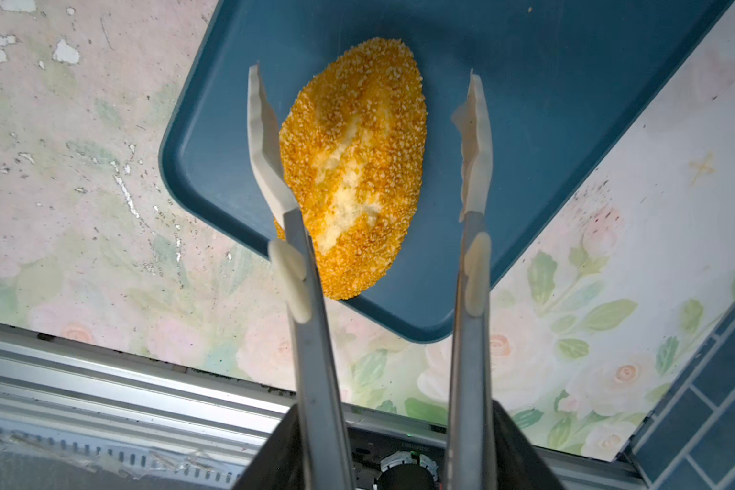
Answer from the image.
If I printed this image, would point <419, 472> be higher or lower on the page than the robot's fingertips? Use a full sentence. In the image, point <419, 472> appears lower than the robot's fingertips.
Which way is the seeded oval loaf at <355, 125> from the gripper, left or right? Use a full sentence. To line up with the seeded oval loaf at <355, 125>, the gripper must shift left.
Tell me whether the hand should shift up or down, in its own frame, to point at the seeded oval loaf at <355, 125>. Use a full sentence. For pointing at the seeded oval loaf at <355, 125>, the required vertical shift in the gripper frame is up.
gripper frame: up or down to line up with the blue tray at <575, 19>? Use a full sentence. In the end effector's frame, the vertical direction toward the blue tray at <575, 19> is up.
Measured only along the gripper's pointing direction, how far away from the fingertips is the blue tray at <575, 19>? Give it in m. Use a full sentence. The blue tray at <575, 19> lies ahead of the gripper tips, along the gripper axis, by 0.192 m.
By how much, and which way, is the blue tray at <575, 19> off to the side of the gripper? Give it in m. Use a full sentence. The left/right gap between the gripper fingers and the blue tray at <575, 19> measures 0.127 m right.
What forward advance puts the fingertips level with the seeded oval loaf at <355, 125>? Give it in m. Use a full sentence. Measured along the approach axis, the fingertips are short of the seeded oval loaf at <355, 125> by 0.122 m.
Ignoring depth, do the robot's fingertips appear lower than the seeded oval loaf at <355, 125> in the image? Yes.
